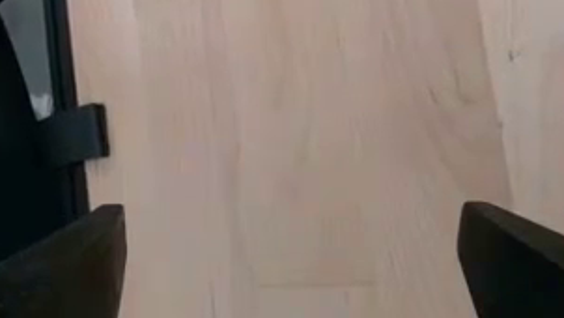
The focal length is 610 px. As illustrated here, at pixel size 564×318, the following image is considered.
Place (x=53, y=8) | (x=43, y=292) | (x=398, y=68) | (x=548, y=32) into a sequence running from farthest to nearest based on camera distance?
(x=53, y=8), (x=398, y=68), (x=548, y=32), (x=43, y=292)

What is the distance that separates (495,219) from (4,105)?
279 millimetres

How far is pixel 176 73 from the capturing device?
0.812 feet

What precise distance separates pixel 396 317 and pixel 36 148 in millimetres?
191

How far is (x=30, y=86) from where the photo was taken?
296 mm

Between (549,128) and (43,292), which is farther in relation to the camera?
(549,128)

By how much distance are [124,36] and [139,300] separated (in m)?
0.117

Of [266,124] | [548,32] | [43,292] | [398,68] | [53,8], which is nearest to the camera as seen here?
[43,292]

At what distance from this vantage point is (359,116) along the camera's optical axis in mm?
205

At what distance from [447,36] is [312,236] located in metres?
0.082

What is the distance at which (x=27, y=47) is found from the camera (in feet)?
0.982

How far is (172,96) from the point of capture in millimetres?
250

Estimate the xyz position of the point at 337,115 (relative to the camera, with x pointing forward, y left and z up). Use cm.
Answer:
(21.0, -1.8, 1.5)

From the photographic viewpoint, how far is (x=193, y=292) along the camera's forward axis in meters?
0.249

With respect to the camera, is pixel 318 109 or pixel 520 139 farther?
pixel 318 109

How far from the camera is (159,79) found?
0.253m

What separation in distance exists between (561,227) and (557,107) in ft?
0.109

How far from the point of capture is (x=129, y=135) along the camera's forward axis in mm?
264

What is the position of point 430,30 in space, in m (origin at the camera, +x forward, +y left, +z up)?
(0.191, -0.046, 0.040)

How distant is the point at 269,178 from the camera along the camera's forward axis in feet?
0.741

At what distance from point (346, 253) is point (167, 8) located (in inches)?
4.91

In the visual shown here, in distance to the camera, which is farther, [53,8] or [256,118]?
[53,8]

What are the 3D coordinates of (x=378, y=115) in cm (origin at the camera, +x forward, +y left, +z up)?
(20.2, -3.1, 1.5)
